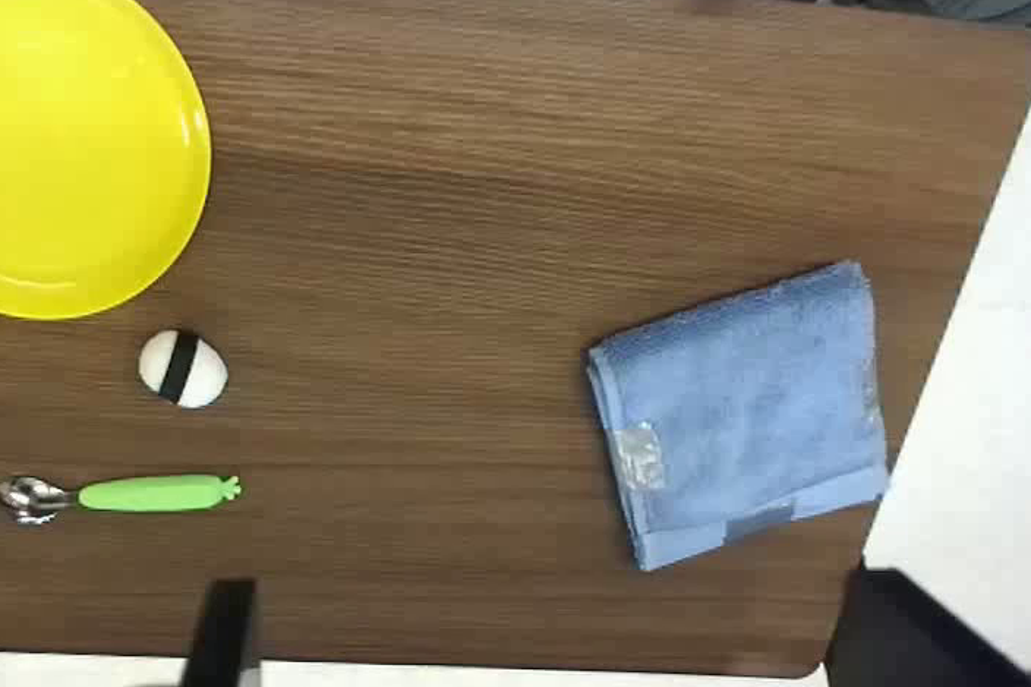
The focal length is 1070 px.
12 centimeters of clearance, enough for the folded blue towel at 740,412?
No.
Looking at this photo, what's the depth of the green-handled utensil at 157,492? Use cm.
66.1 centimeters.
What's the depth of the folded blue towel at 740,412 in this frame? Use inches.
25.8 inches.
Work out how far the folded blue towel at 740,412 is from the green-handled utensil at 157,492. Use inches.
14.2 inches.
